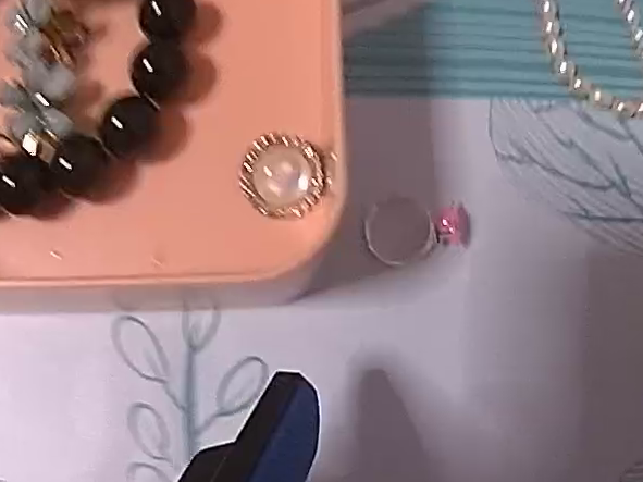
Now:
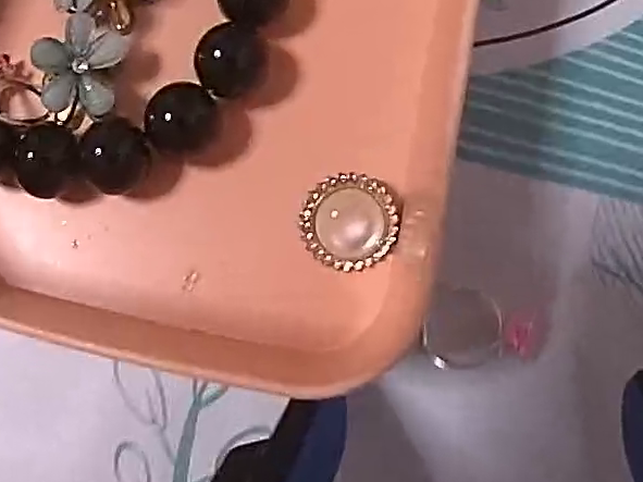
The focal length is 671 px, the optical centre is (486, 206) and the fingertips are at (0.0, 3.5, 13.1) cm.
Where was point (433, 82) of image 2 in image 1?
[326, 56]
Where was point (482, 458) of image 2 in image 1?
[449, 354]
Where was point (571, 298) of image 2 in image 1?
[486, 188]
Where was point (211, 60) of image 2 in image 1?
[145, 75]
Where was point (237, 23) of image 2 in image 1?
[160, 42]
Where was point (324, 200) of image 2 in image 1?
[258, 162]
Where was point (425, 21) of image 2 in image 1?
[313, 9]
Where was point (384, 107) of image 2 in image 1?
[293, 81]
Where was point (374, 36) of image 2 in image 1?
[274, 29]
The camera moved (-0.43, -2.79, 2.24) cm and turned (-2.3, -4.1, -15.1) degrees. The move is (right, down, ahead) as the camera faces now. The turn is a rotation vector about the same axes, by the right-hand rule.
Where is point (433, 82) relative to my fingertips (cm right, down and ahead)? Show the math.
In image 1: (326, 56)
Lens distortion: too large to triangulate
Depth by eye: about 11.6 cm
Right of the camera = (x - centre x) * depth / focal length = (433 - 486) * 11.6 / 671 = -0.9 cm
Down from the camera = (y - centre y) * depth / focal length = (82 - 206) * 11.6 / 671 = -2.1 cm
Offset = (right, down, depth) - fingertips = (-0.9, -2.1, 11.6) - (0.0, 3.5, 13.1) = (-0.9, -5.6, -1.5) cm
Is that point where the fingertips would close? no
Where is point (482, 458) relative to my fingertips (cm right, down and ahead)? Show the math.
In image 1: (449, 354)
Lens distortion: too large to triangulate
Depth by eye: about 12.6 cm
Right of the camera: about -0.1 cm
Down from the camera: about 5.0 cm
Offset = (right, down, depth) - fingertips = (-0.1, 5.0, 12.6) - (0.0, 3.5, 13.1) = (-0.1, 1.5, -0.5) cm
Is that point where the fingertips would close? maybe
